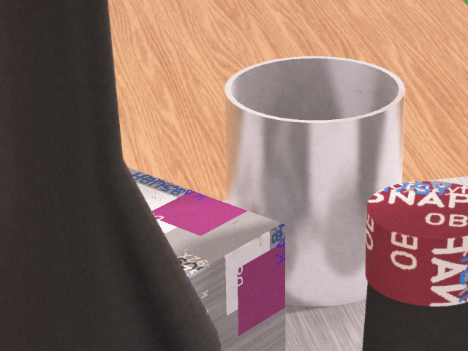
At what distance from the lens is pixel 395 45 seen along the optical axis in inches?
132.48

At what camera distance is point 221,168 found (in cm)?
278.4

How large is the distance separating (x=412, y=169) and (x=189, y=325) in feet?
7.972

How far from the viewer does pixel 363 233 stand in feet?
2.475

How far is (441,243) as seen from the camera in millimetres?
331

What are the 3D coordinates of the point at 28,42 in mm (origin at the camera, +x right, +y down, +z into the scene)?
(-45, -29, 326)

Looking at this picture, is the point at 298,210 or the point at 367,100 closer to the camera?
the point at 298,210

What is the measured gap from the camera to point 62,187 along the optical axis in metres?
0.340

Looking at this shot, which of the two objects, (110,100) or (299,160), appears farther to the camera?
(299,160)

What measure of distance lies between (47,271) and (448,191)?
0.095 metres

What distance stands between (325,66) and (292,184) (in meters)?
0.093

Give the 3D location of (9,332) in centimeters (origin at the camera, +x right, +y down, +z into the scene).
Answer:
(-5.1, 3.6, 34.3)

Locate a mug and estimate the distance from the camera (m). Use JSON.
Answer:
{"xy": [315, 163], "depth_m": 0.731}

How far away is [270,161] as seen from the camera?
0.738 m

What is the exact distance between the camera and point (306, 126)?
72.3cm

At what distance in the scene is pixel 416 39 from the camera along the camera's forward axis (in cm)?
340.2

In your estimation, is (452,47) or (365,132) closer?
(365,132)

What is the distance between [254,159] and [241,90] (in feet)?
0.186
